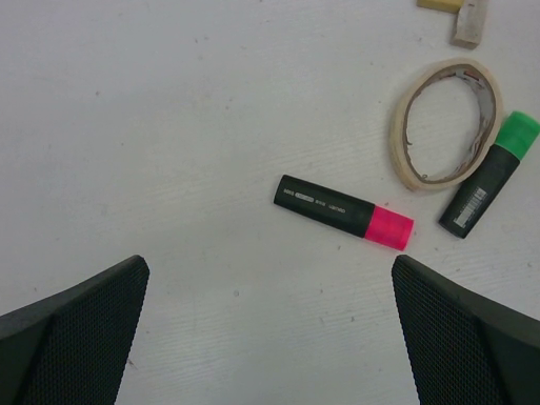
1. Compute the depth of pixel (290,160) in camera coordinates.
about 32.0 cm
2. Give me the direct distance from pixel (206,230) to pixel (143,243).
about 4.9 cm
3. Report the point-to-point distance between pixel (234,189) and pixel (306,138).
about 6.9 cm
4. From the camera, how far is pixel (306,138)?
about 32.1 cm
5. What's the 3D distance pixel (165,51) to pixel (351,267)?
about 22.3 cm
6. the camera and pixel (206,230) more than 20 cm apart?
yep
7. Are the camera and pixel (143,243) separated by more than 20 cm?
yep
